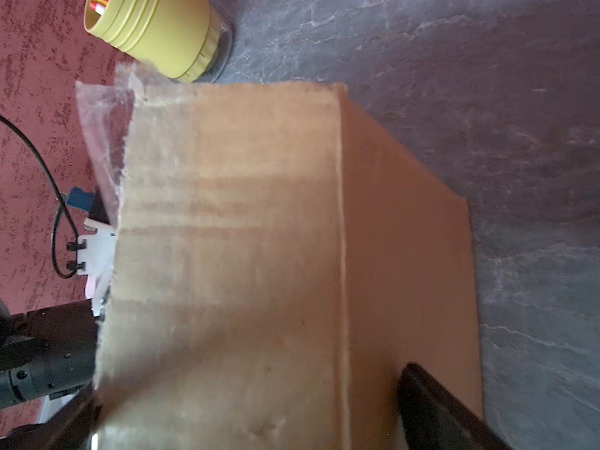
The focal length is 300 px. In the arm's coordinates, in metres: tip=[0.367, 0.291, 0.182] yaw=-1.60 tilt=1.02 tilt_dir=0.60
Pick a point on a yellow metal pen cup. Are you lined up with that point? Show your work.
Yellow metal pen cup: pixel (160, 22)
Going straight down, the gripper lands at: (253, 385)
Offset right in the image ≈ -0.189 m
Offset up in the image ≈ 0.320 m
Image right, in the arm's axes = (cos(yaw), sin(yaw)) = (cos(-1.60), sin(-1.60)) = (-0.029, -1.000)
Image up, in the arm's axes = (-sin(yaw), cos(yaw)) = (1.000, -0.029)
Move = offset right × image right + offset up × image up = -0.189 × (-0.029, -1.000) + 0.320 × (1.000, -0.029) = (0.325, 0.180) m
Target = tip + move = (0.367, 0.291) + (0.325, 0.180) = (0.692, 0.471) m
Distance to move = √(0.325² + 0.180²) = 0.372 m
Lined up (within 0.02 m)? 0.372 ≥ 0.02, so no
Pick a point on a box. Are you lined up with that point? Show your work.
Box: pixel (292, 279)
Going straight down, the gripper lands at: (253, 385)
Offset right in the image ≈ 0.028 m
Offset up in the image ≈ 0.029 m
Image right, in the arm's axes = (cos(yaw), sin(yaw)) = (cos(-1.60), sin(-1.60)) = (-0.029, -1.000)
Image up, in the arm's axes = (-sin(yaw), cos(yaw)) = (1.000, -0.029)
Move = offset right × image right + offset up × image up = 0.028 × (-0.029, -1.000) + 0.029 × (1.000, -0.029) = (0.028, -0.029) m
Target = tip + move = (0.367, 0.291) + (0.028, -0.029) = (0.395, 0.262) m
Distance to move = √(0.028² + (-0.029)²) = 0.040 m
Lined up (within 0.02 m)? 0.040 ≥ 0.02, so no
